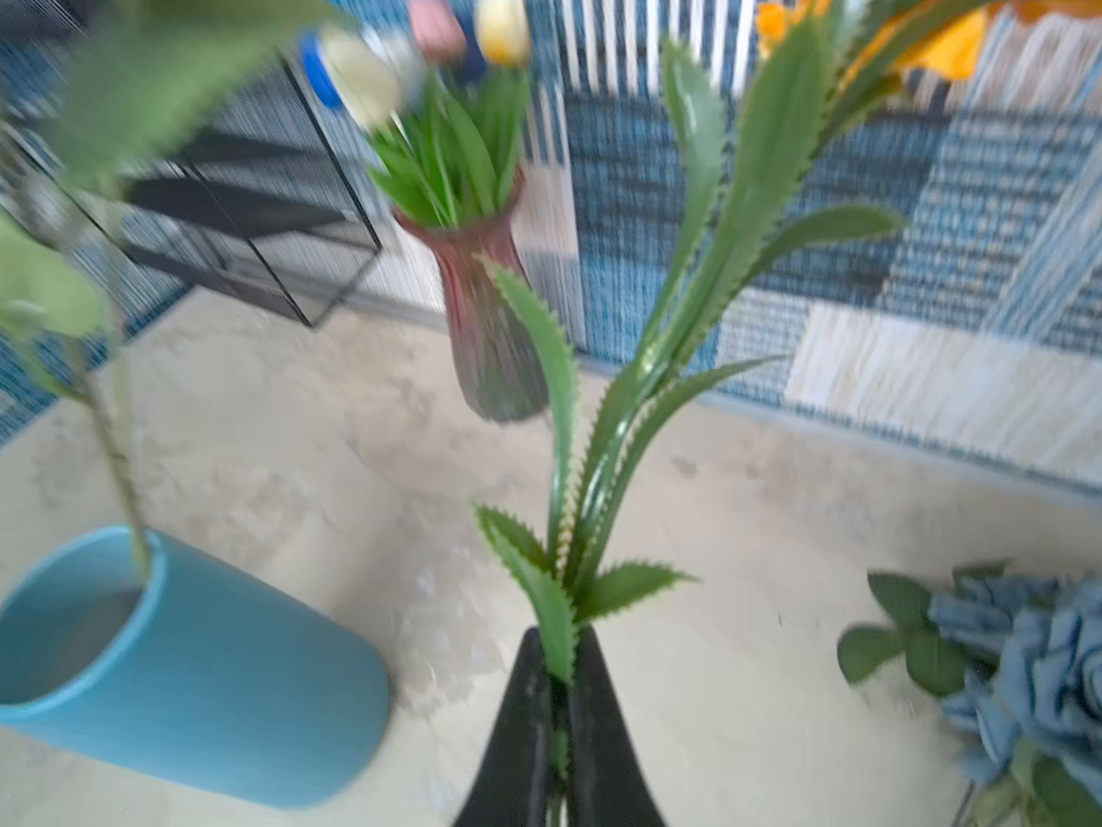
1. How far does the blue vase extend at its longest? Use a full sentence.
The span of the blue vase along its longest direction is 0.218 m.
2. Find the distance between the blue vase and the camera. Use a full sentence.
Relative to the camera, the blue vase sits at a depth of 0.208 m.
